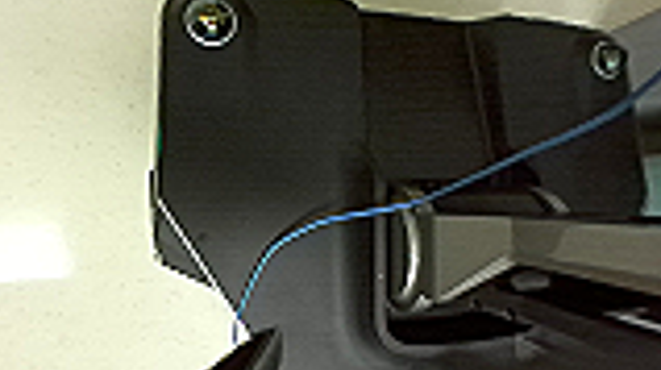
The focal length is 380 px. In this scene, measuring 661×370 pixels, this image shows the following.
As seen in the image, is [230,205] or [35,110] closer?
[230,205]

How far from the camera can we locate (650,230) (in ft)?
0.649

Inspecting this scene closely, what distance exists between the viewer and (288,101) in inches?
16.76

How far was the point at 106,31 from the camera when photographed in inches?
25.96

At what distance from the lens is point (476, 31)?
1.753 ft

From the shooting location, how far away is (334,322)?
1.277 feet

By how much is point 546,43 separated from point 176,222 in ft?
1.746

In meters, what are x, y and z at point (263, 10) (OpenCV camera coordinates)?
(-0.076, -0.200, 0.432)

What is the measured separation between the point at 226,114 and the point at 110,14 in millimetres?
428

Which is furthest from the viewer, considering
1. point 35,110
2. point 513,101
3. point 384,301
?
point 35,110

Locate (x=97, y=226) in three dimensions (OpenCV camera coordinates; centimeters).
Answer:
(-40.2, 7.2, 65.5)

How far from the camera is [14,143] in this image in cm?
63.4

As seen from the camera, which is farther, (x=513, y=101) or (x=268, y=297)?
(x=513, y=101)

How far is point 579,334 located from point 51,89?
792 millimetres

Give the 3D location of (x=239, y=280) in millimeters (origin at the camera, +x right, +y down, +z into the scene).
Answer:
(-92, 97, 384)

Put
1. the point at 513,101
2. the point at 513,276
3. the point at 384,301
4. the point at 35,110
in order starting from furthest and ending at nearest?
the point at 35,110
the point at 513,101
the point at 384,301
the point at 513,276

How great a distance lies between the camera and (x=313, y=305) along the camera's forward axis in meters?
0.390

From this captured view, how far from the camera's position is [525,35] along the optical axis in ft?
1.697

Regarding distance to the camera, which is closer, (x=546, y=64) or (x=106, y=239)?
(x=546, y=64)

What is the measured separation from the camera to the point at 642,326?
0.702 feet

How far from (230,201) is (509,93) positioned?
0.381 m

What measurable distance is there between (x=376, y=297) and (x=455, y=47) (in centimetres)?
37.2

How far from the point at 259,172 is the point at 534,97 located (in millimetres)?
379
